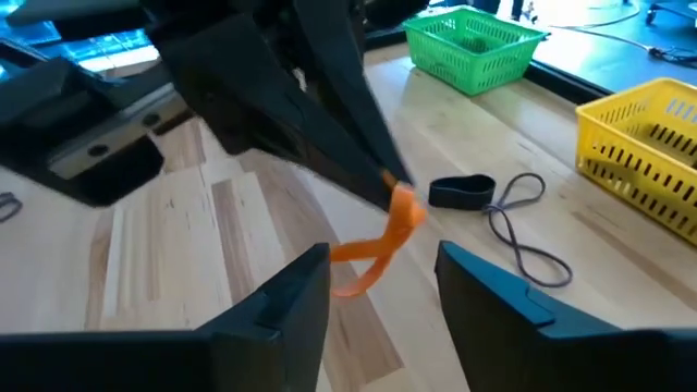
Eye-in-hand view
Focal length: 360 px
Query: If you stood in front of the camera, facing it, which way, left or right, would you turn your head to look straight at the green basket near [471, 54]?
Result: left
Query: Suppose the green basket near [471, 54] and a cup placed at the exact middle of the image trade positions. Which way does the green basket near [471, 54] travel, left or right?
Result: left
